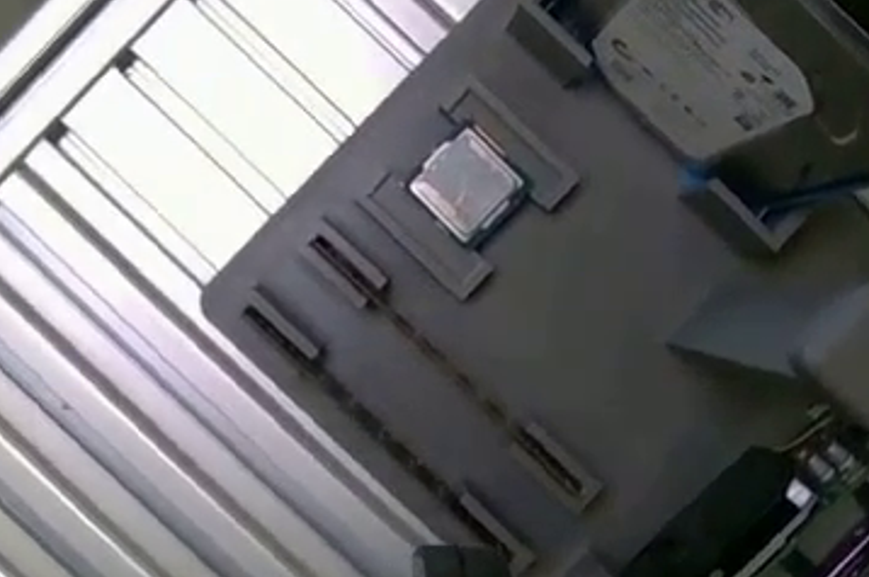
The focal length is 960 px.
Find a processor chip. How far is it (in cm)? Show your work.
Position in the image: (469, 187)
Edges: (435, 152), (502, 218)
Apparent span = sqrt((502 - 435)^2 + (218 - 152)^2) = 94 px
Physical span ≈ 3.5 cm
Depth = focal length * physical span / apparent span = 960 * 3.5 / 94 = 35.7 cm
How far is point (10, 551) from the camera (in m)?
0.378
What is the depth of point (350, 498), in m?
0.378
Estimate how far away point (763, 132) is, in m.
0.297
